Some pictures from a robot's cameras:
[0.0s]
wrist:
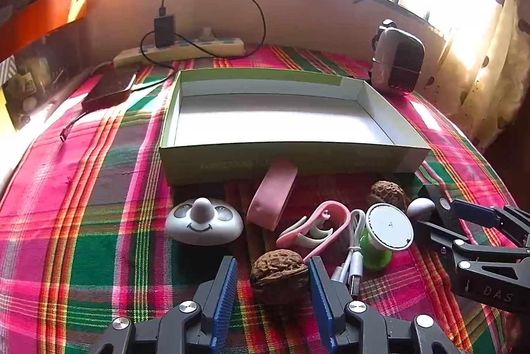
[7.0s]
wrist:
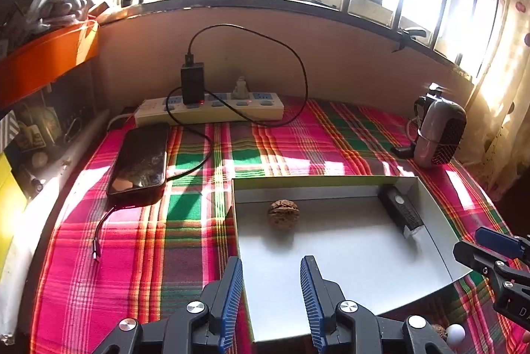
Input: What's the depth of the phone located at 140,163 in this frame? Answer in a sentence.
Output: The distance from the camera to the phone located at 140,163 is 25.2 cm.
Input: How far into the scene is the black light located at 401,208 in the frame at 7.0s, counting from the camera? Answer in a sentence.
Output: Measured from the camera, the black light located at 401,208 in the frame at 7.0s is 23.5 cm away.
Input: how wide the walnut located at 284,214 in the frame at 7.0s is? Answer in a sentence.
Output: The true width of the walnut located at 284,214 in the frame at 7.0s is 2.9 cm.
